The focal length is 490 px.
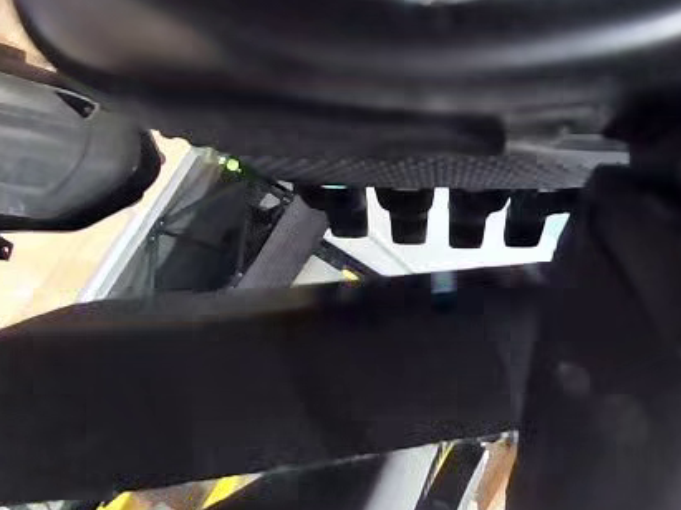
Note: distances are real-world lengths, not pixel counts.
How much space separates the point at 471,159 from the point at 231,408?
0.057 meters

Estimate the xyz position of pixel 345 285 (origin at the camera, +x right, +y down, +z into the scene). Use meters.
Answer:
(0.001, 0.006, 0.103)

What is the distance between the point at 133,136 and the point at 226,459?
0.517m

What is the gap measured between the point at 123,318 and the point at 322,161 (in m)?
0.053

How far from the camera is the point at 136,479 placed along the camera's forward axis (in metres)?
0.081

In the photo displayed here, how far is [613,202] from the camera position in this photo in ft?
0.162

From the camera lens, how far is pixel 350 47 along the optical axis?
0.048 m

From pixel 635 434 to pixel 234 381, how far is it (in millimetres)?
64

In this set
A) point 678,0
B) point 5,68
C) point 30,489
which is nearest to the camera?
point 678,0

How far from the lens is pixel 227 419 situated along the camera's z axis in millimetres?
86

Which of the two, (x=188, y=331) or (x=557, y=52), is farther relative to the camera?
(x=188, y=331)

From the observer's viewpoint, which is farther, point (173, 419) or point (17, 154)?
point (17, 154)

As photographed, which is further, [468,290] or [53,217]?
[53,217]

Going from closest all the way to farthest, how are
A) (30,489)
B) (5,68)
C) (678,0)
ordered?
1. (678,0)
2. (30,489)
3. (5,68)

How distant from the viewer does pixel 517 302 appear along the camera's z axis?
96 millimetres

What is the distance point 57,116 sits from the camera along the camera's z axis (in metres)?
0.451

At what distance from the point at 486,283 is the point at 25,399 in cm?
8.3

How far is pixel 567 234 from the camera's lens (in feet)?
0.190

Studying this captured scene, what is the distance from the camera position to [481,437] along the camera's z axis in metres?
0.086

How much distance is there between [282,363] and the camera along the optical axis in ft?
0.295

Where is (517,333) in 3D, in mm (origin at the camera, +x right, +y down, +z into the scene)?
(35, 16, 93)

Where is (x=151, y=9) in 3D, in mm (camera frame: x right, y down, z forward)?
(-16, -21, 48)
